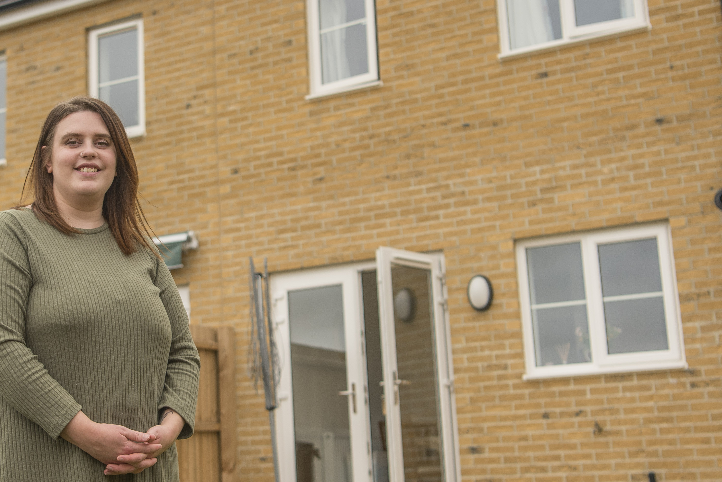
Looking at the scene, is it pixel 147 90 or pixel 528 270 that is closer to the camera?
pixel 528 270

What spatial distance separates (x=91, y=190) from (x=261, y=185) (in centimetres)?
726

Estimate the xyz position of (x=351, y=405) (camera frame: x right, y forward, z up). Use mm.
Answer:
(-91, 8734, -1421)

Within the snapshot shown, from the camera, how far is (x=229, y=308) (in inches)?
376

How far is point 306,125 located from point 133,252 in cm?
713

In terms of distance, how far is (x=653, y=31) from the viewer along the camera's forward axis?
8.26m

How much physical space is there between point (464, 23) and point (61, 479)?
7470 mm

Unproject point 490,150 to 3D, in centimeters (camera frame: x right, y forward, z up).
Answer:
(109, 867, 77)

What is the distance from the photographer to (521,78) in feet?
28.4

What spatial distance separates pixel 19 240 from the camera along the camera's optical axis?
7.12 feet

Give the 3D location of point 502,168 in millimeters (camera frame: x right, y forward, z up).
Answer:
(1184, 8594, 608)

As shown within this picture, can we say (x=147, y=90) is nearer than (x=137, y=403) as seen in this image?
No

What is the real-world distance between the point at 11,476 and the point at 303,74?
7.81 m

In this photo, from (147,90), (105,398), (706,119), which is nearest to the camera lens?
(105,398)

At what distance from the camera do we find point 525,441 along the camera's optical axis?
26.9 feet

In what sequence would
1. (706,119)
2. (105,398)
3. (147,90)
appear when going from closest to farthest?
(105,398) < (706,119) < (147,90)

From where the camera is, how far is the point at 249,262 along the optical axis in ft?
31.0

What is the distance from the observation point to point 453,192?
344 inches

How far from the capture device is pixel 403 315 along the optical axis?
8467 millimetres

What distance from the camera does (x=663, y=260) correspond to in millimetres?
8023

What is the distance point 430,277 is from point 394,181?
3.14 feet

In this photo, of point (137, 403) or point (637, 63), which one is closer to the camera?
point (137, 403)

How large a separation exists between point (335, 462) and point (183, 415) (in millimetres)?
6750
